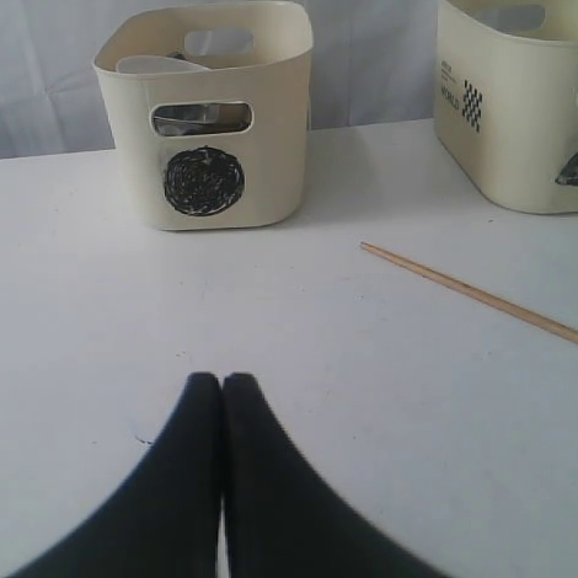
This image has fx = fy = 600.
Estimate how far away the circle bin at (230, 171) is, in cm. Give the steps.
Actual size ≈ 15.6 cm
Edge pixels: (110, 121), (308, 111)
Apparent size = √((308 − 110)² + (121 − 111)²) = 198 px
Distance from the camera = focal length × actual size ÷ apparent size = 600 × 15.6 ÷ 198 = 47.3 cm
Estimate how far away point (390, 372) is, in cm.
36.3
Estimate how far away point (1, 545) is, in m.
0.287
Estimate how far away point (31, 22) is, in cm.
70.9
